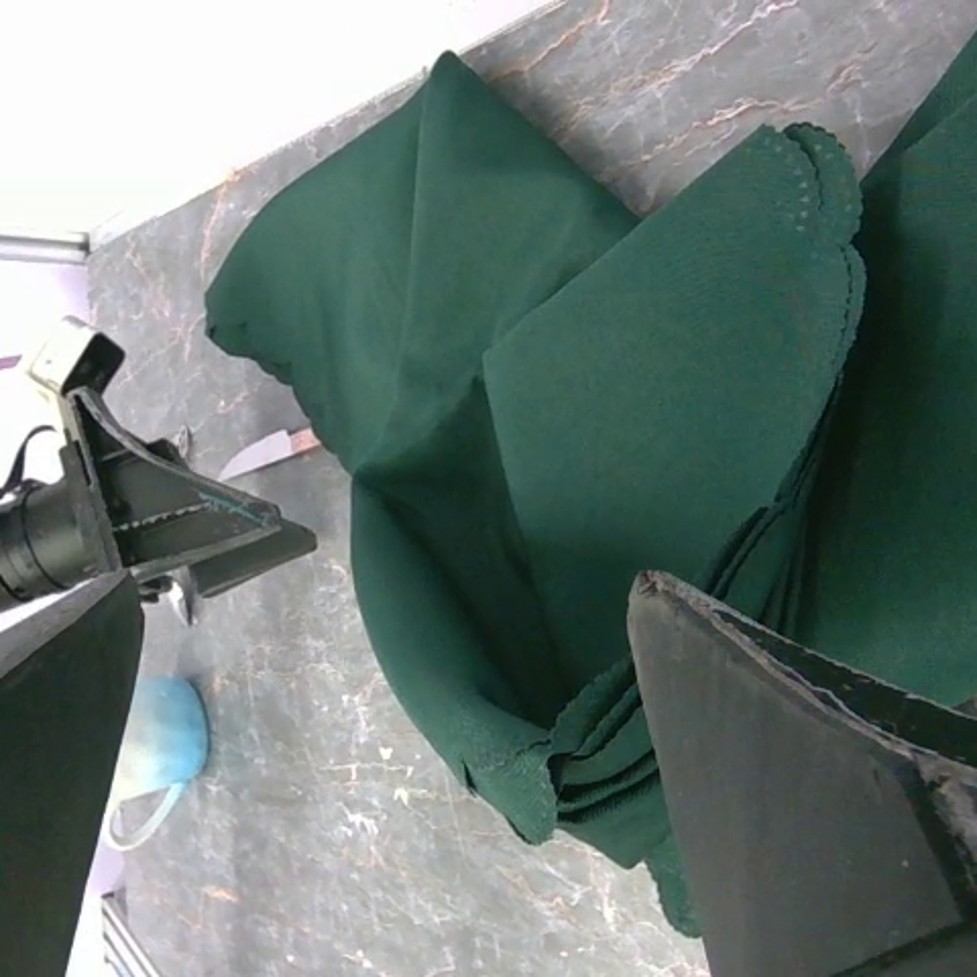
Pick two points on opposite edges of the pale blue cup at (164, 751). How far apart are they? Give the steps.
Actual size ≈ 13.7 cm
Edge pixels: (142, 843), (181, 681)
Size in pixels = sqrt((181 - 142)^2 + (843 - 681)^2) = 167 px
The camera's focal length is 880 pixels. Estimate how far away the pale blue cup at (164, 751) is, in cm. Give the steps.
Distance from the camera = focal length * actual size / size in pixels = 880 * 13.7 / 167 = 72.2 cm
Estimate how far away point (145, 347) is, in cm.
75.2
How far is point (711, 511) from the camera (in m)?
0.240
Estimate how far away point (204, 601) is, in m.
0.688
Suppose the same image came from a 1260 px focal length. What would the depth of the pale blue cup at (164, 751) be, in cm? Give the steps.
Distance from the camera = focal length * actual size / size in pixels = 1260 * 13.7 / 167 = 103.4 cm
